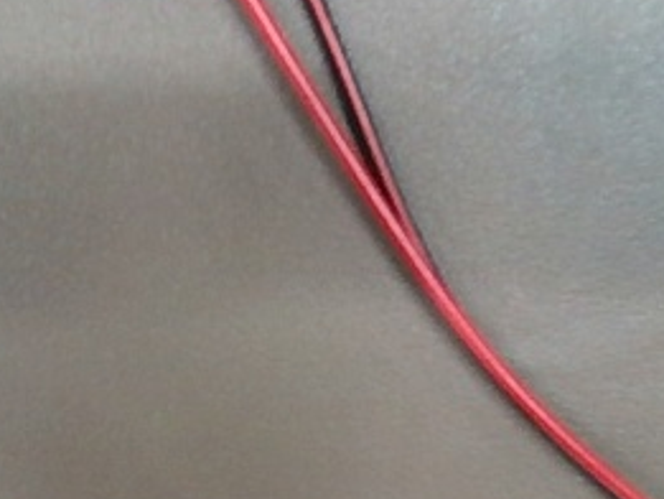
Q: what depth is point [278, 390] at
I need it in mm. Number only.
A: 136
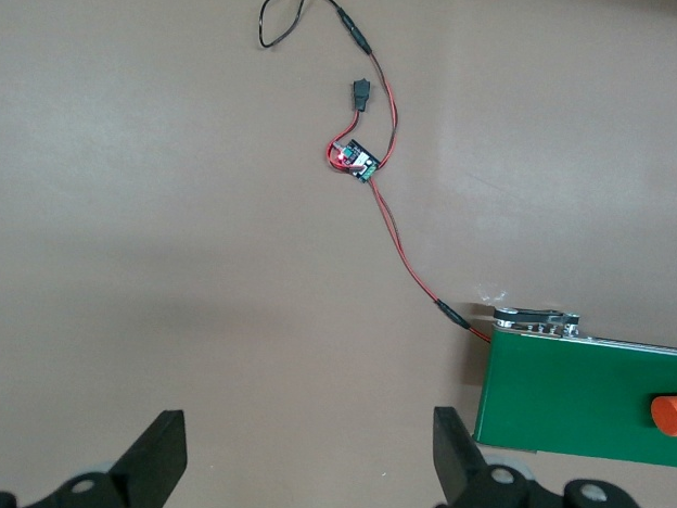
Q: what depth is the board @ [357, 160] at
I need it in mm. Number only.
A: 549
